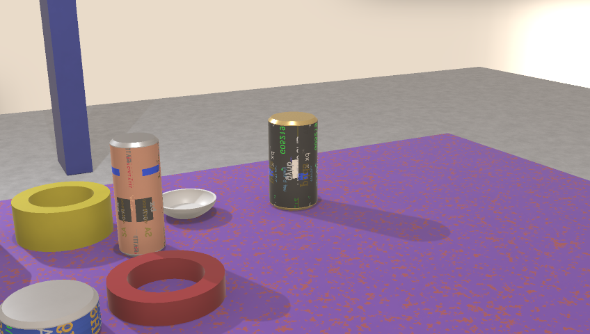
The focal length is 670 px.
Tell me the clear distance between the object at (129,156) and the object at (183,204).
5.1 centimeters.
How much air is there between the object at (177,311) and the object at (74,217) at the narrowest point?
11.2 centimeters.
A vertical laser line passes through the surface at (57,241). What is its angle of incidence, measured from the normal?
90 degrees.
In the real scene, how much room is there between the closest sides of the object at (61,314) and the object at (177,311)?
1.4 centimeters.
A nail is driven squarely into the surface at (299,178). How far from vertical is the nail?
90 degrees.
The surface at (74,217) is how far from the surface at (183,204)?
17.1 centimeters.
